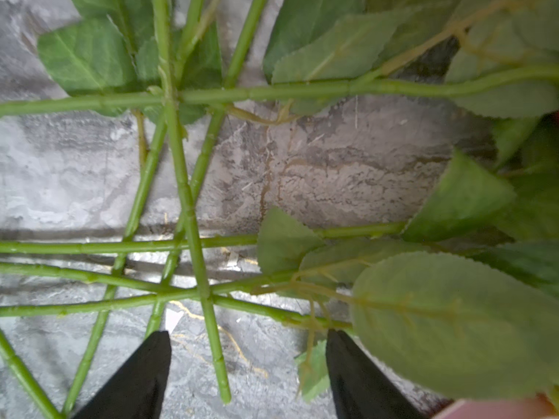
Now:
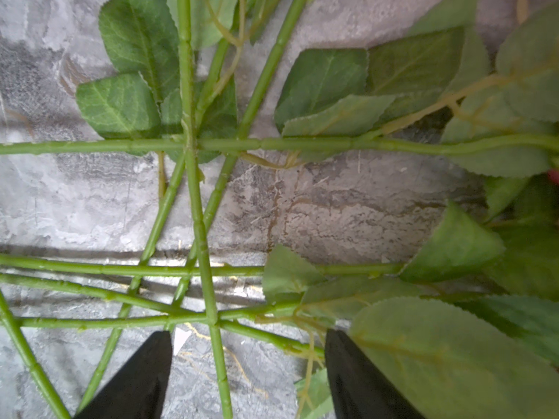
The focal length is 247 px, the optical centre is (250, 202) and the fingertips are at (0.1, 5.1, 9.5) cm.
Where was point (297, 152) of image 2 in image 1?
[290, 103]
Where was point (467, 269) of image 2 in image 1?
[475, 222]
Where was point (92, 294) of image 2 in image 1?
[72, 277]
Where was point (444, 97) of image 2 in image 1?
[450, 25]
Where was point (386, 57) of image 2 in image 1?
out of view
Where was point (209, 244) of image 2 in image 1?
[198, 214]
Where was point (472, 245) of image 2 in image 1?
[481, 194]
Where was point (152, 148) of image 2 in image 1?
[128, 106]
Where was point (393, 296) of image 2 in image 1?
[399, 253]
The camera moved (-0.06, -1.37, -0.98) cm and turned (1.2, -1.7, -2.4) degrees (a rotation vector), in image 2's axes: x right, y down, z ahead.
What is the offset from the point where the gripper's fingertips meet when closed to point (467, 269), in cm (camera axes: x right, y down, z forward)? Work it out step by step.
Match in image 1: (475, 222)
Lens distortion: small, but non-square pixels can throw off triangulation
Estimated depth ~ 10.4 cm
Right of the camera ~ 9.2 cm
Down from the camera ~ 2.6 cm
From the fingertips = (right, down, depth) - fingertips = (9.2, 2.6, 10.4) - (0.1, 5.1, 9.5) = (9.1, -2.5, 0.9) cm
If I closed now, would that point be between the fingertips? no
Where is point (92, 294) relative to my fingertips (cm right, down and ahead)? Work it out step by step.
Match in image 1: (72, 277)
Lens distortion: small
Corrected for the turn = (72, 277) rotated by (-1.2, 1.7, 2.4) degrees = (79, 274)
Parallax in y = 274 - 294 = -20 px
Pixels from centre = 274 - 202 = 72 px
Depth = (focal length * move down - pixels from centre * move ahead) / parallax = (247 * (-1.37) - 72 * (-0.98)) / (-20) = (-338.39 - (-70.56)) / (-20) = -267.83 / (-20) = 13.4 cm
Right of the camera ~ -8.6 cm
Down from the camera ~ 4.6 cm
From the fingertips = (right, down, depth) - fingertips = (-8.6, 4.6, 13.4) - (0.1, 5.1, 9.5) = (-8.7, -0.5, 3.9) cm
If I closed now, would that point be between the fingertips? no
